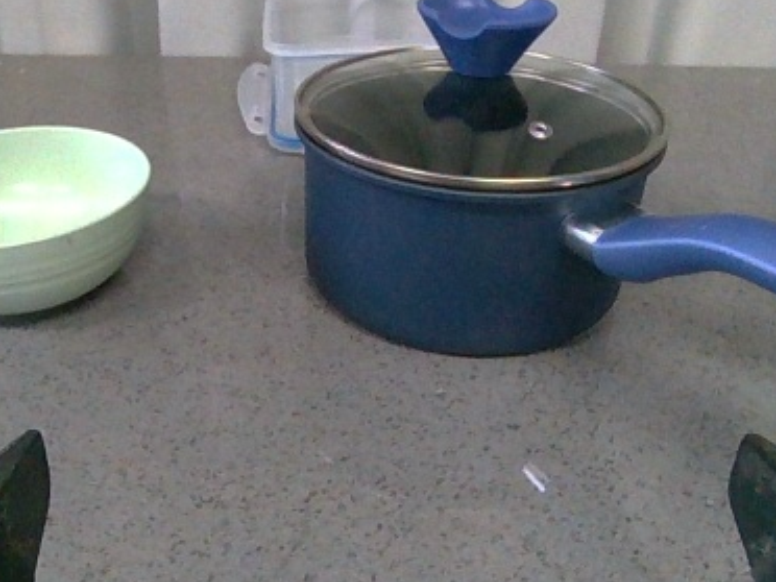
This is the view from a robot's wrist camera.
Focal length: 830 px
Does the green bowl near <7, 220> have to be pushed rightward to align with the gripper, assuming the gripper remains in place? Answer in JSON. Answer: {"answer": true}
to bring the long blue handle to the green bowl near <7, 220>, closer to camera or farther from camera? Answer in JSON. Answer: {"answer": "farther"}
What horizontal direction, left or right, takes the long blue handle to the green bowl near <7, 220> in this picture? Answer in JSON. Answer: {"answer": "left"}
